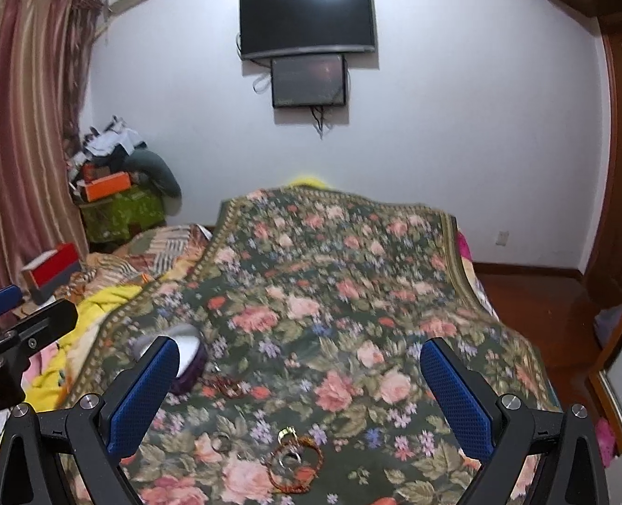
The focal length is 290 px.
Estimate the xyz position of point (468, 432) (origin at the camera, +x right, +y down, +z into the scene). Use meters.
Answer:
(0.049, 0.054, 0.065)

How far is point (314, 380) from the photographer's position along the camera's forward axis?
0.317 m

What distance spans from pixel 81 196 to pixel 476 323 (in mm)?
1899

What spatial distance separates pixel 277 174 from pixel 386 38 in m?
1.009

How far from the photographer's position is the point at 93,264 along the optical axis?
0.869m

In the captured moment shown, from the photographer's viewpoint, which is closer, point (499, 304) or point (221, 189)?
point (499, 304)

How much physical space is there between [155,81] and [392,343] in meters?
1.965

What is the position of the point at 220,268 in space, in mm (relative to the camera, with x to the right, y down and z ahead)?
(-214, 39, 659)

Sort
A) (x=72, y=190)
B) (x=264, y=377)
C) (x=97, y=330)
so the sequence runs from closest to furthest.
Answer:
(x=264, y=377), (x=97, y=330), (x=72, y=190)

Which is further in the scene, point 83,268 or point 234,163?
point 234,163

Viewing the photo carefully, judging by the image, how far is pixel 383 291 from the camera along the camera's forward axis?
1.988 ft

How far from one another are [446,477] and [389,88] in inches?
61.75

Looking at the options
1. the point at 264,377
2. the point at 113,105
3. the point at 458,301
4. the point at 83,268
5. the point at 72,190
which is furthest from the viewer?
the point at 113,105

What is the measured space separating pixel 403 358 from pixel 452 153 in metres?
1.428

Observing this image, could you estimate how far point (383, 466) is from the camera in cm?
18.2

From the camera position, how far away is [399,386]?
0.889 feet

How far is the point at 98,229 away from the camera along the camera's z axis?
1.422 metres

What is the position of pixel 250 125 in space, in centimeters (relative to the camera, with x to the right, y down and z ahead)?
(-33.5, -72.6, 149.4)

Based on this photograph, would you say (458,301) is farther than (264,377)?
Yes

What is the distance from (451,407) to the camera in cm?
8.0

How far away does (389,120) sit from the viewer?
4.495 ft

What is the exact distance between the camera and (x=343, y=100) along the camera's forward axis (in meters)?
1.301

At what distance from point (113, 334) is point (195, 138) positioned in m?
1.517
